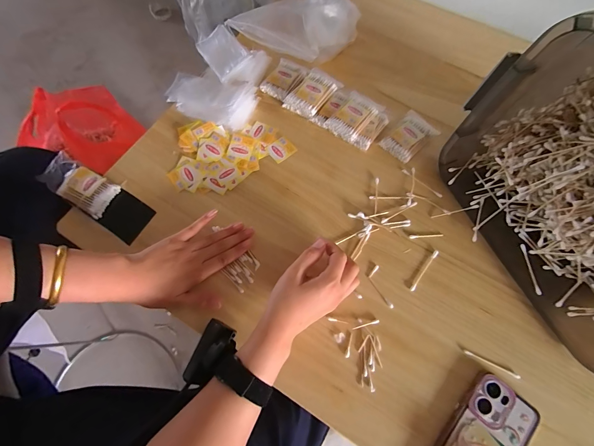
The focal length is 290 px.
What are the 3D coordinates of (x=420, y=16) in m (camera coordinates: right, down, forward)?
(0.256, -0.430, 0.601)

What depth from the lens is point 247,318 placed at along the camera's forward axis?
0.40m

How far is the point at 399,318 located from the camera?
399mm

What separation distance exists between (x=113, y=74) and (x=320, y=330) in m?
1.45

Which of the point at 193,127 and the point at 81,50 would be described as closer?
the point at 193,127

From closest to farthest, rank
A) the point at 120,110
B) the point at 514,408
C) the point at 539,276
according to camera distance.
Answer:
the point at 514,408, the point at 539,276, the point at 120,110

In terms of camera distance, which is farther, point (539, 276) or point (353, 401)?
point (539, 276)

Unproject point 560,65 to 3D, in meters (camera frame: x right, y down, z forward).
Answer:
(0.345, -0.206, 0.379)

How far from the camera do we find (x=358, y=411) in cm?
35.9

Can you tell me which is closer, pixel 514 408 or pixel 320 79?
pixel 514 408

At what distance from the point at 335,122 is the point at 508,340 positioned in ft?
1.31

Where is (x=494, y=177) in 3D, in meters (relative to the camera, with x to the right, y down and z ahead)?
(0.293, -0.068, 0.428)

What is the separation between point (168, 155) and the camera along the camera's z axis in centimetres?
49.4

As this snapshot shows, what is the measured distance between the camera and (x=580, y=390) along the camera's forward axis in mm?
368

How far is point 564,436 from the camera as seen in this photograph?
351mm

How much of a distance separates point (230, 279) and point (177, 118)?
0.31 m

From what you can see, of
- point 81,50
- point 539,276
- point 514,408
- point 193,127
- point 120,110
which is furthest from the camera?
point 81,50

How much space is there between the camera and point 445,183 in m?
0.46

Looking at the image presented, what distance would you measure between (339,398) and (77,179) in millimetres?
504

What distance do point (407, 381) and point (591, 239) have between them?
28.9cm

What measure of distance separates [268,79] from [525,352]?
0.58 meters

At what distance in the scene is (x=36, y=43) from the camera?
129.4 cm

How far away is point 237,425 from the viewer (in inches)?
11.15
